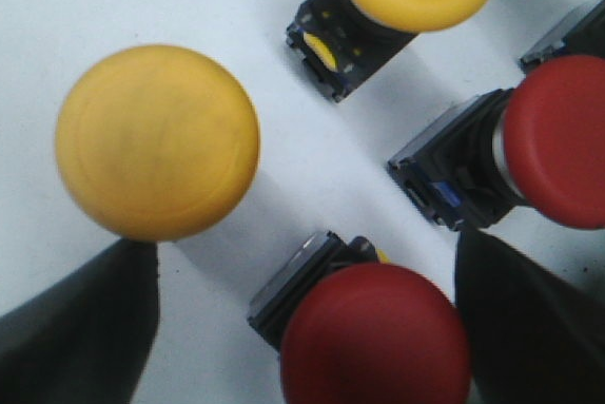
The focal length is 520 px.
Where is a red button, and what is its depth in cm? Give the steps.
Position in the image: (375, 346)
Edge pixels: (283, 344), (466, 344)
Span in the image = 466 − 283 = 183 px
True span ≈ 3.6 cm
Distance from the camera = focal length × true span ÷ span in the image = 520 × 3.6 ÷ 183 = 10.2 cm
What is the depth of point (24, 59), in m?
0.166
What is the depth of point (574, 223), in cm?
11.2
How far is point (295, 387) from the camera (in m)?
0.097
